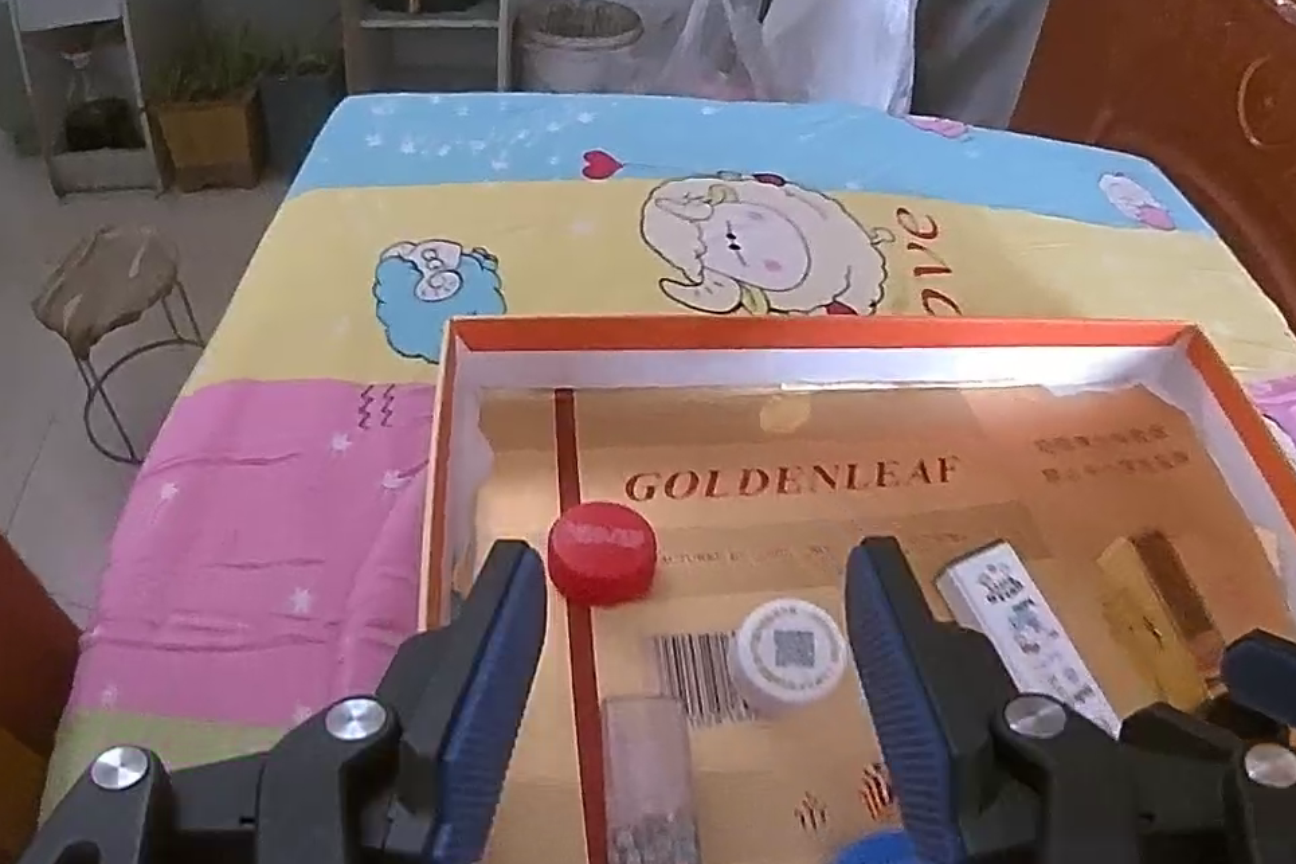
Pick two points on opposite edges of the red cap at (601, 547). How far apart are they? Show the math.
Physical size: about 2.9 cm
Edge pixels: (596, 501), (608, 607)
Size in pixels = sqrt((608 - 596)^2 + (607 - 501)^2) = 107 px
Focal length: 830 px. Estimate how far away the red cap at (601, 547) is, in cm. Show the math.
Depth = focal length * physical size / size in pixels = 830 * 2.9 / 107 = 22.5 cm
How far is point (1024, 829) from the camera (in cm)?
6.5
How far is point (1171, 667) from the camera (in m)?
0.208
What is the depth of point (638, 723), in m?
0.174
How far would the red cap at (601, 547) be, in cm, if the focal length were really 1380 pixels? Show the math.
Depth = focal length * physical size / size in pixels = 1380 * 2.9 / 107 = 37.4 cm
